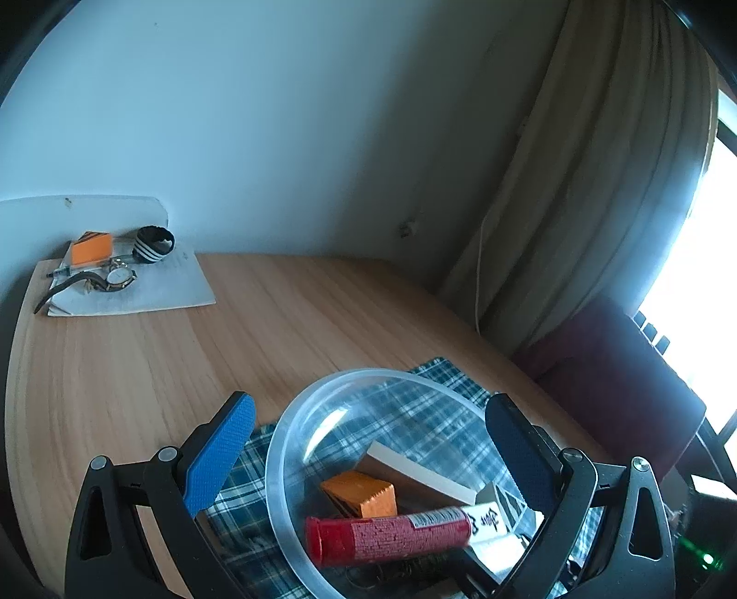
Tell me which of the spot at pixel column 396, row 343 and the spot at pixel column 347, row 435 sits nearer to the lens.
The spot at pixel column 347, row 435
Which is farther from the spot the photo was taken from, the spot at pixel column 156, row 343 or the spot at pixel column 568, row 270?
The spot at pixel column 568, row 270
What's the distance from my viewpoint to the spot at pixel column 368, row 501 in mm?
135mm
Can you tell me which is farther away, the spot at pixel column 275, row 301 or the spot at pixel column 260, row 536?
The spot at pixel column 275, row 301
